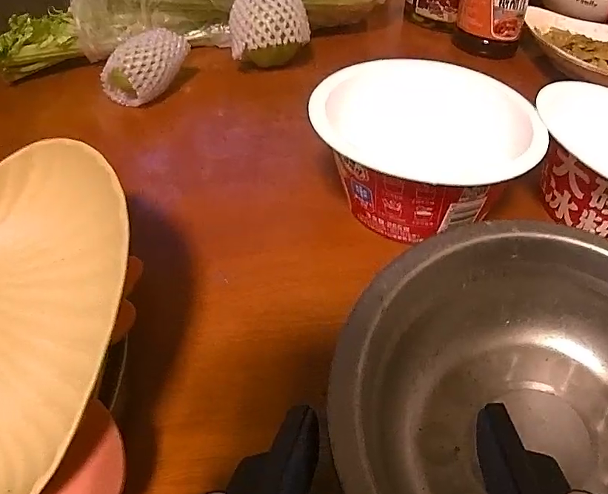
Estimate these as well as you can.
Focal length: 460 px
Of the two, the spot at pixel (357, 149) and the spot at pixel (349, 259), which one is farther back?
(A) the spot at pixel (349, 259)
(B) the spot at pixel (357, 149)
Answer: A
What's the length of the vector from the spot at pixel (349, 259) to the spot at pixel (357, 149)?
(A) 138 mm
(B) 54 mm
(C) 34 mm
(D) 87 mm
Answer: B
Can you tell me whether the spot at pixel (489, 109) or the spot at pixel (334, 141) is closer to the camera?
(A) the spot at pixel (489, 109)
(B) the spot at pixel (334, 141)
Answer: B
the spot at pixel (123, 66) vs the spot at pixel (527, 351), which is further away
(A) the spot at pixel (527, 351)
(B) the spot at pixel (123, 66)
Answer: B
Is it more than 200 mm from the camera to the spot at pixel (130, 41)?
(A) Yes
(B) No
Answer: A
